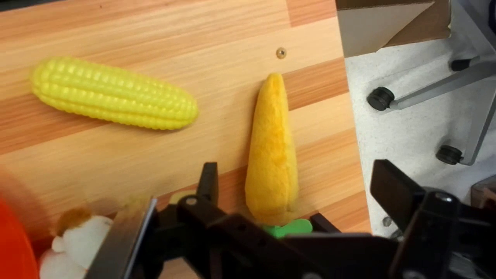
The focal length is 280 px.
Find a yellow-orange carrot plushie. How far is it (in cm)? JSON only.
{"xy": [271, 186], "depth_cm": 19.0}
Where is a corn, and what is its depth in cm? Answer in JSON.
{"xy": [93, 90], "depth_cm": 15.4}
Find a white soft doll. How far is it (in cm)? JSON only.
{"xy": [83, 228], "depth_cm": 16.5}
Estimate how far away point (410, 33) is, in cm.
54.0
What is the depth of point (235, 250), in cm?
8.5
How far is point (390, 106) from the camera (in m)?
0.84
